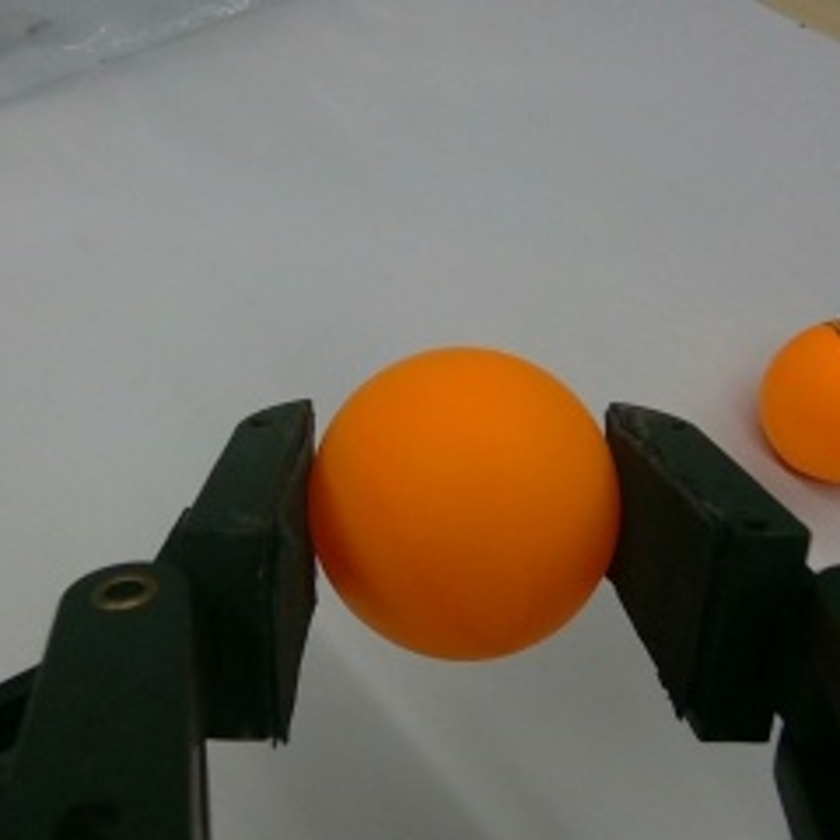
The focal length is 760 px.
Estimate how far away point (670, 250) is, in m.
0.239
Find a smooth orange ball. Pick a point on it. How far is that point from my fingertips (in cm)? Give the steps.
Where the fingertips would meet: at (457, 463), depth ≈ 11.2 cm
Smooth orange ball: at (463, 498), depth ≈ 7.3 cm
Ahead = object depth - fingertip depth = 7.3 - 11.2 = -3.9 cm
Right of the fingertips ≈ -0.3 cm
Down from the fingertips ≈ 0.1 cm
Straight-line distance = √(ahead² + right² + down²) = √((-3.9)² + (-0.3)² + 0.1²) = 3.9 cm
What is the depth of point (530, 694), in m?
0.161
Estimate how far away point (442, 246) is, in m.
0.234
